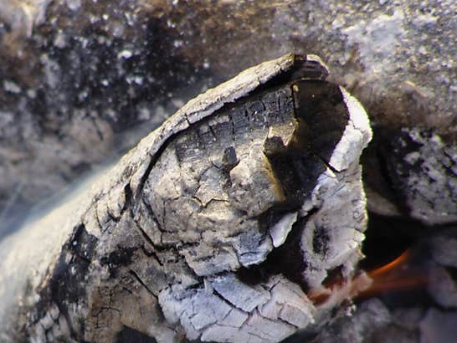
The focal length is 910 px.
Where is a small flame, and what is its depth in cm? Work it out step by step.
Position in the image: (374, 282)
Edges: (310, 299), (421, 269)
Size in pixels = sqrt((421 - 310)**2 + (299 - 269)**2) = 115 px
Real size ~ 4.0 cm
Depth = focal length * real size / size in pixels = 910 * 4.0 / 115 = 31.7 cm
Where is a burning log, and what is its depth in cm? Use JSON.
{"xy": [149, 272], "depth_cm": 27.2}
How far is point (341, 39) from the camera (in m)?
0.294
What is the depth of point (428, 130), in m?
0.288
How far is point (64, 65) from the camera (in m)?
0.335
